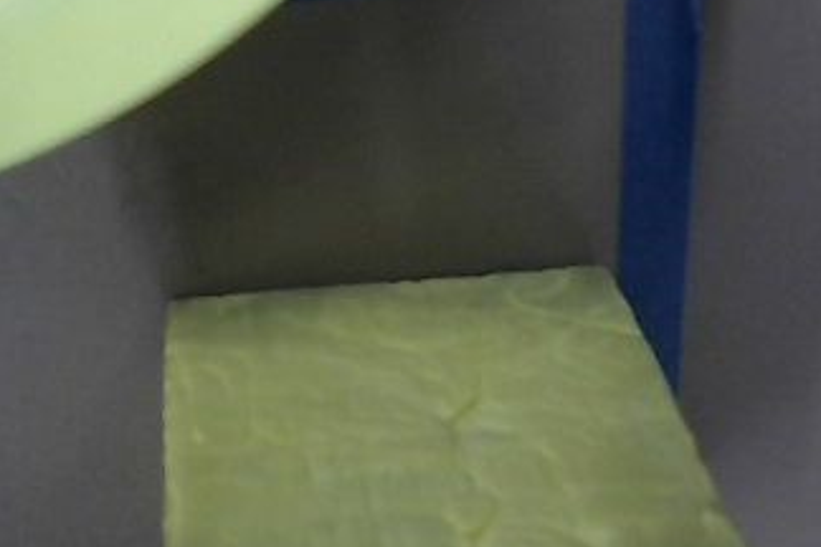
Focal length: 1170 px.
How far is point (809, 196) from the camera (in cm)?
16.6
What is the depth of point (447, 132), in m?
0.154
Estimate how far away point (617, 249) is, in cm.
16.6
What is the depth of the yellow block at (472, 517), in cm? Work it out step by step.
True span ~ 6.1 cm
Edges: (165, 517), (728, 517)
Span in pixels = 728 - 165 = 563 px
Distance from the camera = focal length * true span / span in pixels = 1170 * 6.1 / 563 = 12.7 cm
